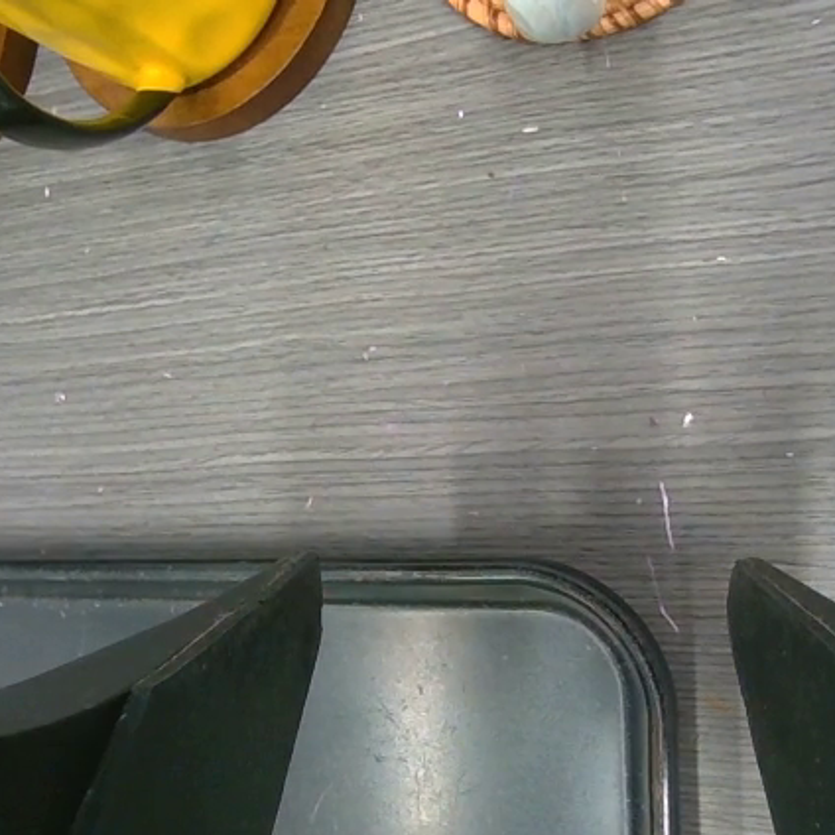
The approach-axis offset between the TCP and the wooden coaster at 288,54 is 15.3 centimeters.
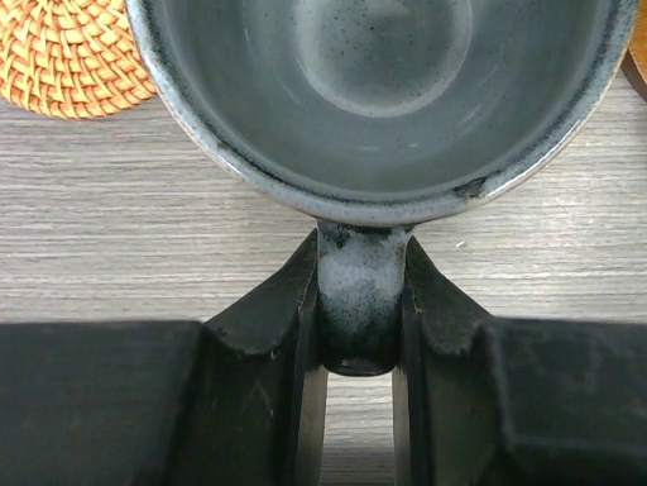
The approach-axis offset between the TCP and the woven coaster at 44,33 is 6.1 centimeters.
